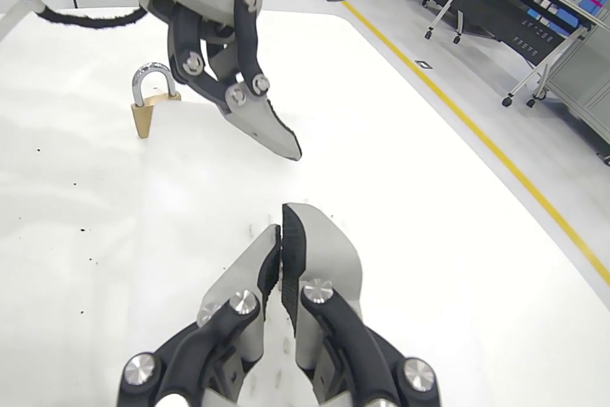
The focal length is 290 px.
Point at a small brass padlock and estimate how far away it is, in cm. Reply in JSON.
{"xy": [144, 108], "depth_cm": 24.7}
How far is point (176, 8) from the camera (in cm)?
11.9
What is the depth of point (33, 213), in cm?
20.8
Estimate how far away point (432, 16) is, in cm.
304.7
